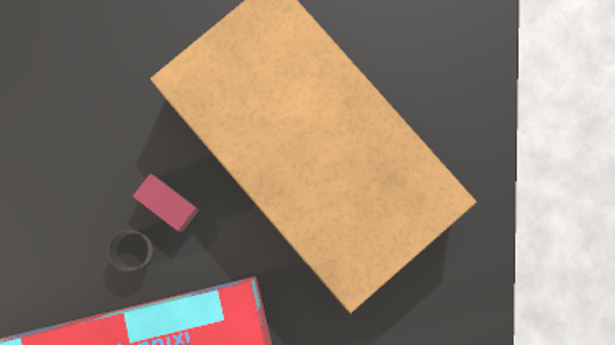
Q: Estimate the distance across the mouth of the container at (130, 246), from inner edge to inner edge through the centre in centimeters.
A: 3.3 cm
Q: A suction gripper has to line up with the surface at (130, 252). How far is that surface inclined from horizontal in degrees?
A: 1 degree
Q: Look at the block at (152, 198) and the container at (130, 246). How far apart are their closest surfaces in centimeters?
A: 2.0 cm
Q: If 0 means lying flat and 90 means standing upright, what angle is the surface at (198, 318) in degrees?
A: 0 degrees
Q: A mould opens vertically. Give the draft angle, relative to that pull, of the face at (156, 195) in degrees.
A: 90 degrees
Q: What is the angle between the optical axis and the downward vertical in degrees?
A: 6 degrees
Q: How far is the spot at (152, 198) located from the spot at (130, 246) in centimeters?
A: 5.3 cm
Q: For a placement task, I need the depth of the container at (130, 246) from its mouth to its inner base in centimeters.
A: 2.4 cm
